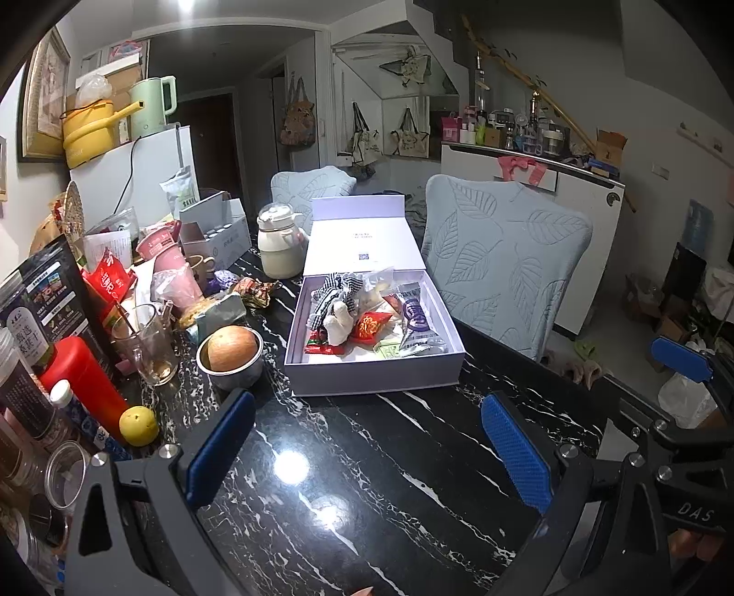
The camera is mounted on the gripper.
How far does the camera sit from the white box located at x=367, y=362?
~32.0 centimeters
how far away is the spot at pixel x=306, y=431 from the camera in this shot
~30.5 centimeters
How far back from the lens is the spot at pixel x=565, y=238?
~48.9 centimeters
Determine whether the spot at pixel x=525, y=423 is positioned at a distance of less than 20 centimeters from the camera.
yes
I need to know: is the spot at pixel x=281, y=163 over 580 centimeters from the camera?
no
